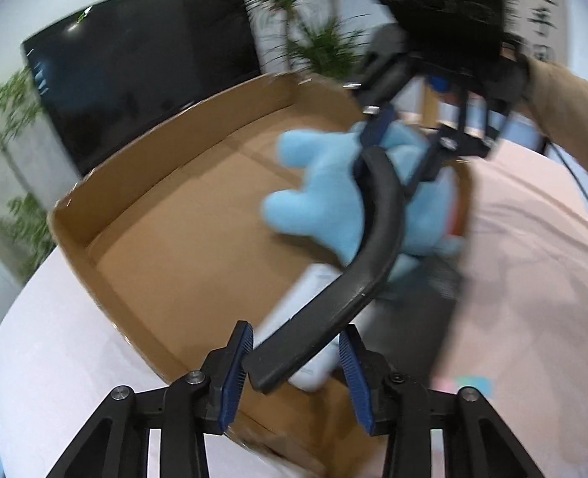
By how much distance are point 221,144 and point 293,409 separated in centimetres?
36.9

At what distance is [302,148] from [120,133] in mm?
946

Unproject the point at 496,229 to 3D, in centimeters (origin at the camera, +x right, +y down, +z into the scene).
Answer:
(33.8, -2.2, 33.8)

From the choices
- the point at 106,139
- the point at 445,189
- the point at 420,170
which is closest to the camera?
the point at 420,170

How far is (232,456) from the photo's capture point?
0.606 feet

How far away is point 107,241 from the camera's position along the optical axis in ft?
0.887

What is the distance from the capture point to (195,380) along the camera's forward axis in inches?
3.08

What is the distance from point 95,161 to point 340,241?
1011 mm

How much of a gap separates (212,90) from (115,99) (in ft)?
1.573

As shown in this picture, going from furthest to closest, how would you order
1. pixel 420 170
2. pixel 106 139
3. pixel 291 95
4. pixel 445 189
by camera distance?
pixel 106 139 → pixel 291 95 → pixel 445 189 → pixel 420 170

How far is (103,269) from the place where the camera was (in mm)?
249

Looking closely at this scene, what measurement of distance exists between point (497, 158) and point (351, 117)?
1.345ft

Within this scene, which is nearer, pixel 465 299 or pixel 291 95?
pixel 465 299

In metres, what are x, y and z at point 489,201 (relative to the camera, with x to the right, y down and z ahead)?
(0.369, -0.079, 0.387)

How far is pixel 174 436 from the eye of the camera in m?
0.051

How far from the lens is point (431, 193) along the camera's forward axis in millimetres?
221

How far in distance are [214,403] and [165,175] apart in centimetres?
33.3

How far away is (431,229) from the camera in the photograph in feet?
0.733

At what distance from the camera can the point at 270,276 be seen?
27.9 centimetres

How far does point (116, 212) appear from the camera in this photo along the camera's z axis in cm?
28.6

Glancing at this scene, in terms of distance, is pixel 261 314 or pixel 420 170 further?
pixel 261 314

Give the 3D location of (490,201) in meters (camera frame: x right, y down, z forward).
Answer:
(0.371, -0.079, 0.386)

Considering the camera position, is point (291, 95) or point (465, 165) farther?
point (291, 95)
